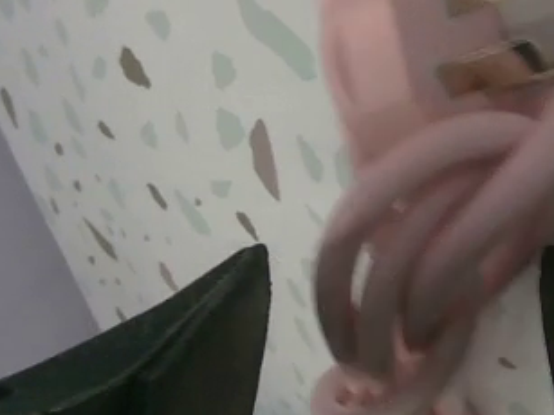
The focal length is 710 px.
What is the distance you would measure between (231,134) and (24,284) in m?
0.317

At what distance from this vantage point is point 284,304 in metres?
0.255

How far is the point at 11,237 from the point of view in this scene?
1.624ft

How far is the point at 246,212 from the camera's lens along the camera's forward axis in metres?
0.246

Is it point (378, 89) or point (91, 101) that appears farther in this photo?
point (91, 101)

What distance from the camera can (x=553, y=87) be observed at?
120 mm

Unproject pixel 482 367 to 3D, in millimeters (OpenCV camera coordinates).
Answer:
(53, 42, 180)

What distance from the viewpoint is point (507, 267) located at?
125mm

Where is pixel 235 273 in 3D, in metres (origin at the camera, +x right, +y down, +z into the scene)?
(-0.007, 0.012, 0.131)

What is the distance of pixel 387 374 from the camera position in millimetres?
125

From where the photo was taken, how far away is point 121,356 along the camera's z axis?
9.5 cm

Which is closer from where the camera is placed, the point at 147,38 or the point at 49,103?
the point at 147,38

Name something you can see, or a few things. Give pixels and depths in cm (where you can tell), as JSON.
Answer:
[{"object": "pink plug", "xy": [406, 44], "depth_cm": 10.9}, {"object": "coiled pink cord", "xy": [424, 278]}]

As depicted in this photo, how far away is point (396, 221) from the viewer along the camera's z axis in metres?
0.115

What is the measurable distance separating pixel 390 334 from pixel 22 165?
36.9 cm

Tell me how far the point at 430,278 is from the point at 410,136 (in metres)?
0.023

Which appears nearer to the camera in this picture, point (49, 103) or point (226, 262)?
point (226, 262)

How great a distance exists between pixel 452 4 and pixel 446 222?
0.120 feet
